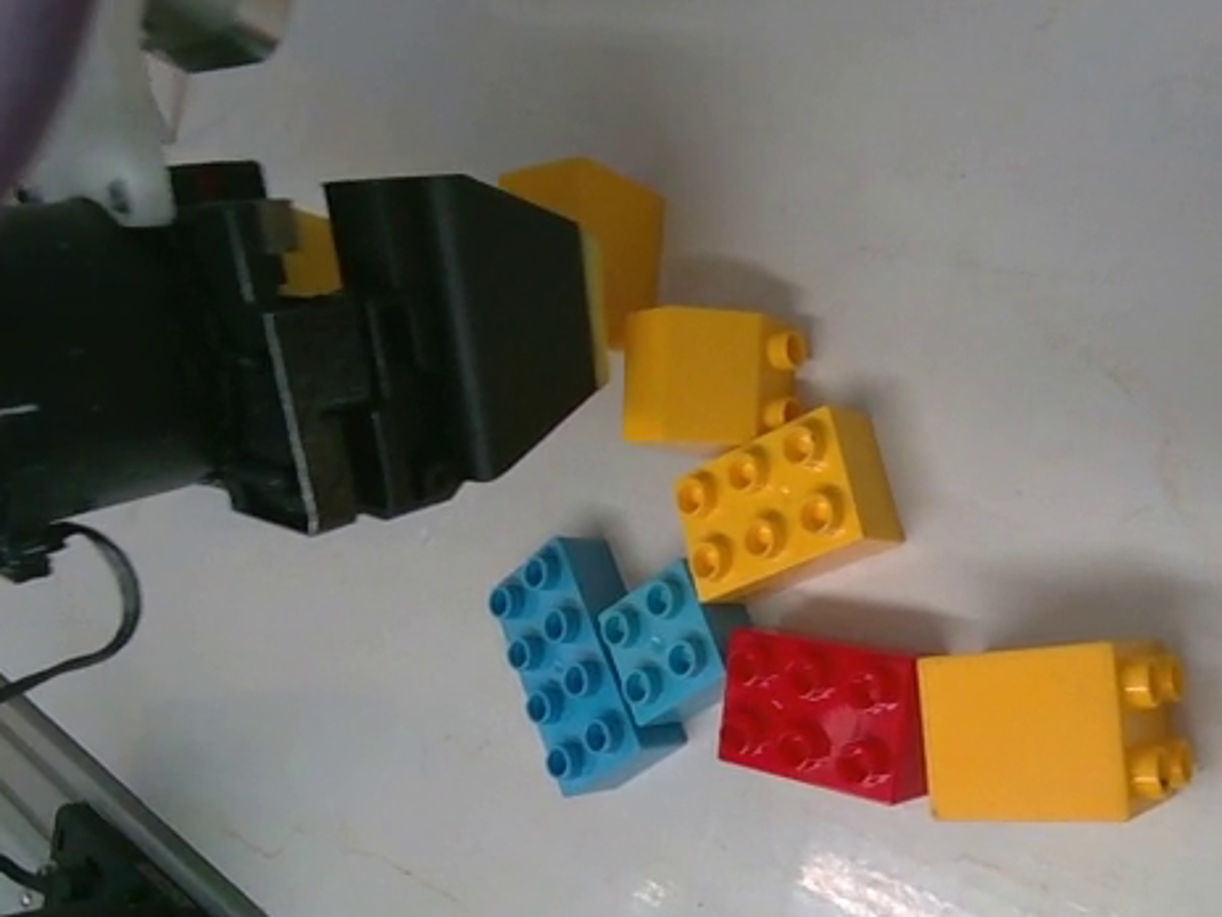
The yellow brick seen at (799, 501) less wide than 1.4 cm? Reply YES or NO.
NO

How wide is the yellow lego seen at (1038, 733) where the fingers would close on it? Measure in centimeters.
My estimate is 3.0 cm.

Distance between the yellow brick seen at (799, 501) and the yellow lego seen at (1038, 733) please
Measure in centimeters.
7.5 cm or so.

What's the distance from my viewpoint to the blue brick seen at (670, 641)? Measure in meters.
Approximately 0.255 m.

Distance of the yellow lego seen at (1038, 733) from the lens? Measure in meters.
It's roughly 0.188 m from the lens.

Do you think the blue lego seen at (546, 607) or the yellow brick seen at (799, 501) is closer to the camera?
The yellow brick, by the look of it.

